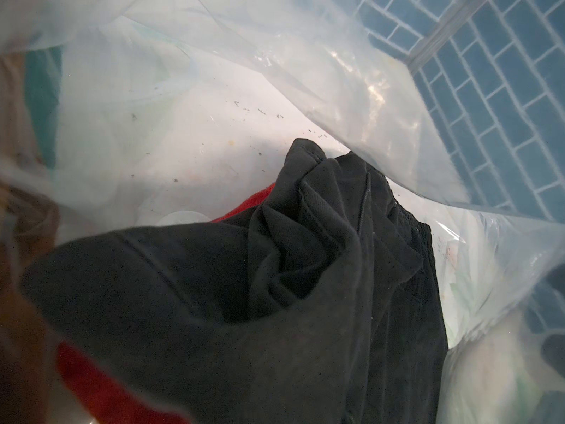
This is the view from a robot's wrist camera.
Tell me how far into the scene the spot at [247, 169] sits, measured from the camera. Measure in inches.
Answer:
9.9 in
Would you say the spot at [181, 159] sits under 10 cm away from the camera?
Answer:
No
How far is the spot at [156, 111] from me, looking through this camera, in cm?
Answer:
23.0 cm
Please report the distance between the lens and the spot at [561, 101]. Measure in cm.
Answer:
43.1 cm
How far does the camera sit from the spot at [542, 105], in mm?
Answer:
453 mm
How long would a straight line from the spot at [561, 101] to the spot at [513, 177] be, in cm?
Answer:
14.1 cm
